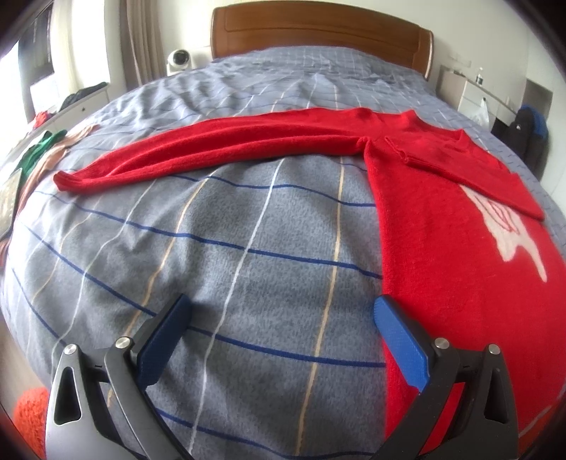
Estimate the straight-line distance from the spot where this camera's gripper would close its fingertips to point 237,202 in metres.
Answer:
0.061

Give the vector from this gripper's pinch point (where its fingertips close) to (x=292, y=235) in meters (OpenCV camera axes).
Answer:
(0.007, -0.034, -0.012)

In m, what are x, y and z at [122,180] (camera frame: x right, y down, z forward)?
(-0.134, -0.044, 0.144)

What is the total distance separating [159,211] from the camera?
12.9cm

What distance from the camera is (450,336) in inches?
2.93

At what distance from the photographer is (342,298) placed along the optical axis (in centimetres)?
9.5

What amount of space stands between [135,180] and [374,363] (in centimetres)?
20.3

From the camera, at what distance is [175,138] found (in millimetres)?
190

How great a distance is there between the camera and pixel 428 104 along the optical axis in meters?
0.498

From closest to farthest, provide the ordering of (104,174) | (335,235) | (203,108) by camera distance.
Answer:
1. (335,235)
2. (104,174)
3. (203,108)

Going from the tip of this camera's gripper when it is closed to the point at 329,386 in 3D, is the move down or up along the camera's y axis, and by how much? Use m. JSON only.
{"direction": "down", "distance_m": 0.028}

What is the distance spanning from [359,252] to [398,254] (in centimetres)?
2.3

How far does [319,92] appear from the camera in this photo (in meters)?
0.365

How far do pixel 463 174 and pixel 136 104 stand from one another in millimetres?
592

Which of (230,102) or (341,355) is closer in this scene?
(341,355)

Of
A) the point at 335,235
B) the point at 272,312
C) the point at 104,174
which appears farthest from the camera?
the point at 104,174

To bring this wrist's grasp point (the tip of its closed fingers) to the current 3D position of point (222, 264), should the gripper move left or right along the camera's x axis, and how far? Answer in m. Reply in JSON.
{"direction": "left", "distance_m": 0.029}

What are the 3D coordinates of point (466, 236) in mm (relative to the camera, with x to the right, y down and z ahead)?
(132, 2, 113)

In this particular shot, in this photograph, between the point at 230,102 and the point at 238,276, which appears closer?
the point at 238,276

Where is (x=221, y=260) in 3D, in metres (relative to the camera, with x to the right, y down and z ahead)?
(-0.031, 0.014, 0.108)

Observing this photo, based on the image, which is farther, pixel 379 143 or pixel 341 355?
pixel 379 143

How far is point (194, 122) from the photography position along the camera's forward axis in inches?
9.31

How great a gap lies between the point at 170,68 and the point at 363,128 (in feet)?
6.681

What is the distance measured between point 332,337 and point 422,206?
11.3 centimetres

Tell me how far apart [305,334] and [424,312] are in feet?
0.198

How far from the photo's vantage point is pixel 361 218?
128 millimetres

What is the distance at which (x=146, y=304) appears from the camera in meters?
0.089
